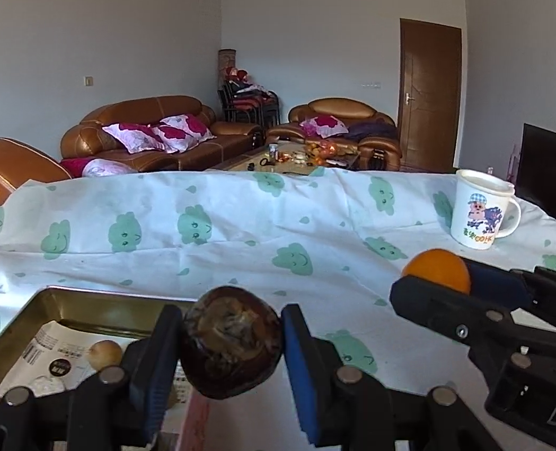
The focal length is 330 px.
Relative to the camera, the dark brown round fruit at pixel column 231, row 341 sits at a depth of 10.0 centimeters.
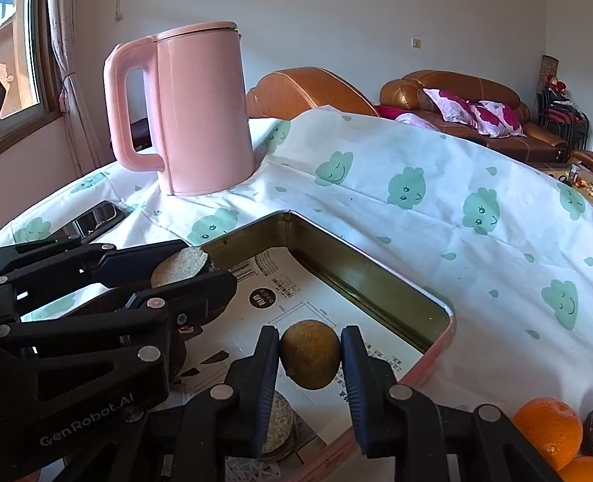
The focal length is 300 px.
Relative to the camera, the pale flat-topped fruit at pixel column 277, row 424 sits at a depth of 11.1 centimeters.
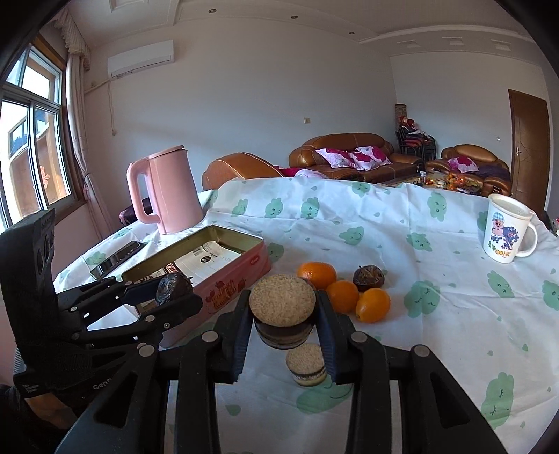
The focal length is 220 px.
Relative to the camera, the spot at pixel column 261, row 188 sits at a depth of 55.4 centimeters.
